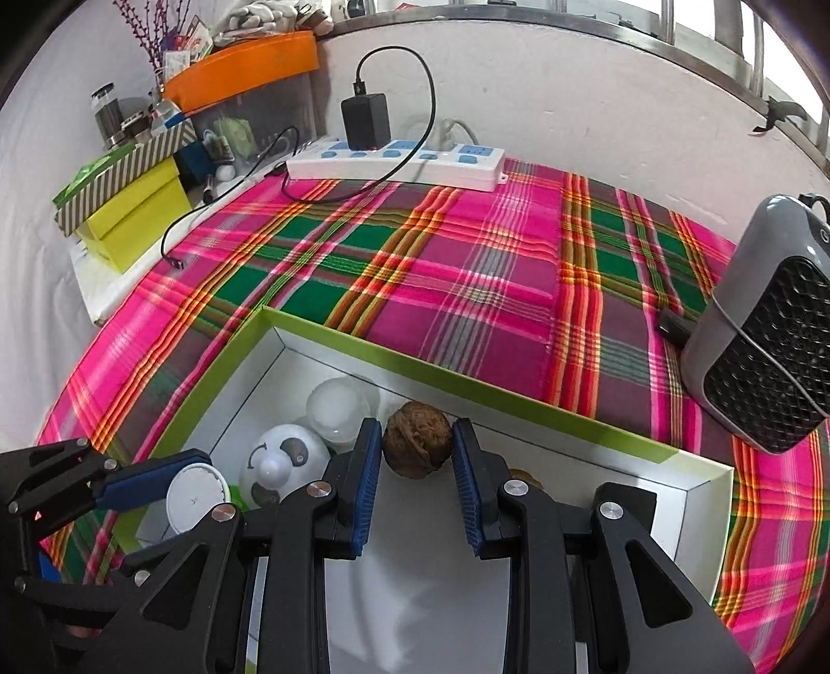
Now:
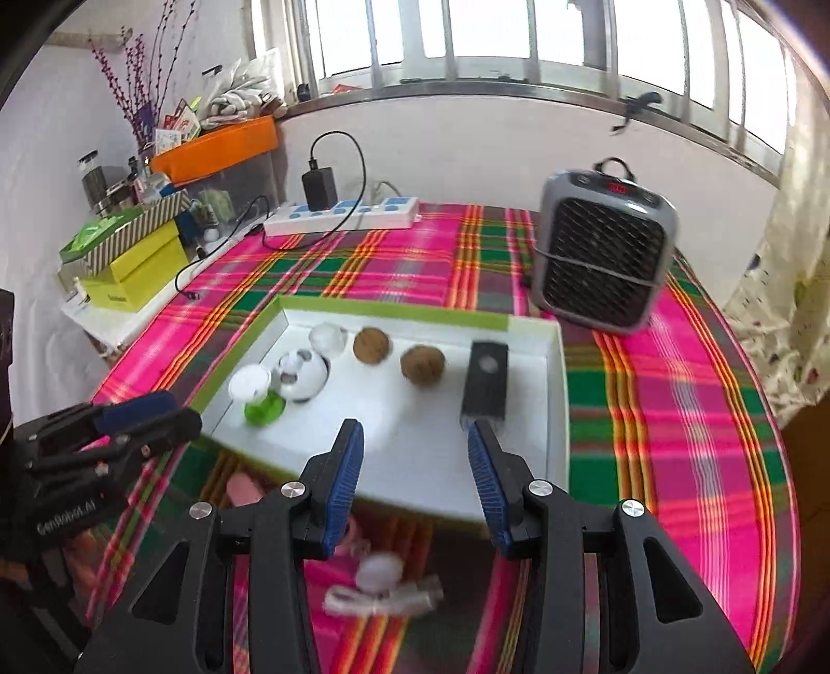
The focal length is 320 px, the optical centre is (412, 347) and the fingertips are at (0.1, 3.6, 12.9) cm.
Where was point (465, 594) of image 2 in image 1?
out of view
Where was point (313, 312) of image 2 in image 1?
[322, 345]
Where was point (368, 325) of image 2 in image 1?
[418, 398]
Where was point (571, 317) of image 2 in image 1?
[722, 419]
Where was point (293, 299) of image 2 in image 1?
[290, 315]
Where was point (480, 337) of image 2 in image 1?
[614, 467]
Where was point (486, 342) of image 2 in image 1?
[626, 485]
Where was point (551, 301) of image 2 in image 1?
[709, 389]
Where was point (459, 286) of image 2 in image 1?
[573, 317]
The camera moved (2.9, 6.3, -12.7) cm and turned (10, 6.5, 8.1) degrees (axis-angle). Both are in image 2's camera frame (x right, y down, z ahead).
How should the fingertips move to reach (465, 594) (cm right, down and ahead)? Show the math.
In image 1: out of view, so can't triangulate
Depth by eye ≈ 12.7 cm
Right of the camera ≈ 2.7 cm
Down from the camera ≈ 12.7 cm
From the fingertips = (right, down, depth) - fingertips = (2.7, 12.7, 12.7) - (0.1, 3.6, 12.9) = (2.6, 9.1, -0.2) cm
Between the fingers? no
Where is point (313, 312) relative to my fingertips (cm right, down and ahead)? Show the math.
In image 1: (322, 345)
Lens distortion: small
Corrected for the turn = (322, 345) rotated by (-10, -6.5, -8.1) degrees = (284, 419)
Parallax in y = 419 - 312 = 107 px
Pixels from centre = 419 - 347 = 72 px
Depth = (focal length × move down - pixels from centre × move ahead) / parallax = (320 × 6.3 - 72 × (-12.7)) / 107 = (2016 - (-914.4)) / 107 = 2930.4 / 107 = 27.4 cm
Right of the camera ≈ -8.8 cm
Down from the camera ≈ -3.2 cm
From the fingertips = (right, down, depth) - fingertips = (-8.8, -3.2, 27.4) - (0.1, 3.6, 12.9) = (-8.9, -6.8, 14.5) cm
Between the fingers? no
